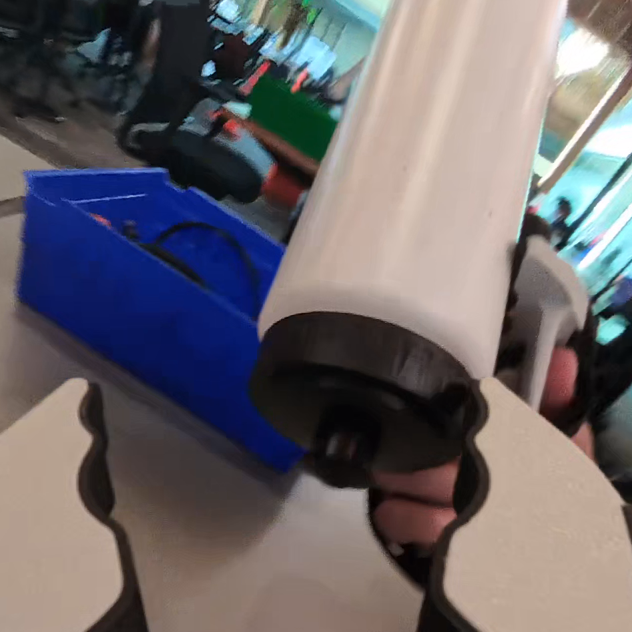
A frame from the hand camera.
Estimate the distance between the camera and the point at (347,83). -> About 3.39 m from the camera.
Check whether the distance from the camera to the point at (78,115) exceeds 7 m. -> No.
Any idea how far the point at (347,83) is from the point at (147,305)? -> approx 3.25 m
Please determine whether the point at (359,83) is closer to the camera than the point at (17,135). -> Yes.
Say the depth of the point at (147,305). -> Estimated at 0.40 m.
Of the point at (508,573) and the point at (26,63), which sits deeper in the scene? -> The point at (26,63), by depth.
